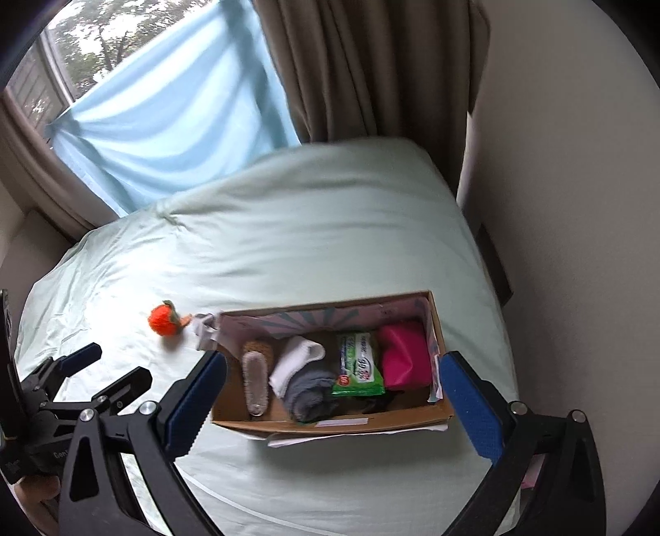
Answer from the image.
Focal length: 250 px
[INFO] measured depth of pixel [475, 177]: 64.1 cm.
[INFO] pixel [363, 403] distance from viewpoint: 34.8 cm.
[INFO] camera-to-pixel [302, 349] distance: 34.7 cm.
[INFO] pixel [435, 295] or pixel [269, 142] farther away: Pixel [269, 142].
[INFO] pixel [227, 345] z distance from camera: 36.6 cm.
[INFO] pixel [299, 210] camera distance: 57.4 cm.
[INFO] est. distance pixel [302, 349] to pixel [475, 177]: 70.4 cm.
[INFO] distance from pixel [269, 142] to pixel [299, 210]: 53.2 cm.
